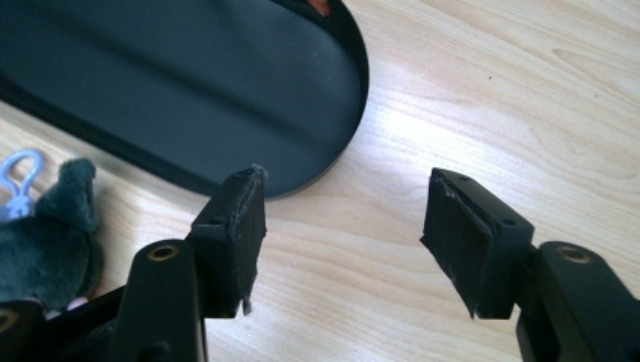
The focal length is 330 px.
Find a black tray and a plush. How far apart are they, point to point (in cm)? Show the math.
Black tray: pixel (210, 86), depth ≈ 22.3 cm
Plush: pixel (50, 248), depth ≈ 17.4 cm
Gap across the image ≈ 12.2 cm
Depth gap = 22.3 − 17.4 = 4.9 cm
Total distance = √(gap across the image² + depth gap²) = √(12.2² + 4.9²) = 13.1 cm
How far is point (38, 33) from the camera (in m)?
0.227
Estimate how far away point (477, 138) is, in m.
0.224
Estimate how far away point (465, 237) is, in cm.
8.2
